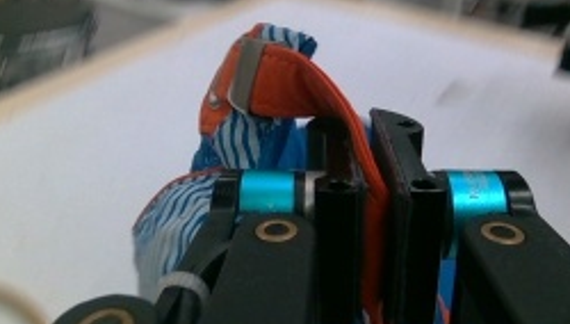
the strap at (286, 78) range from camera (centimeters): 13
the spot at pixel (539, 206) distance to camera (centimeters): 34
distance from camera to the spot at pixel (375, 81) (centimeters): 48
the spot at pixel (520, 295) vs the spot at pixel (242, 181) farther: spot at pixel (242, 181)
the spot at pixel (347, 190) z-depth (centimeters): 8
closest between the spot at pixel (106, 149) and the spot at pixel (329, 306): spot at pixel (329, 306)
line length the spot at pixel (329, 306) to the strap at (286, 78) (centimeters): 6
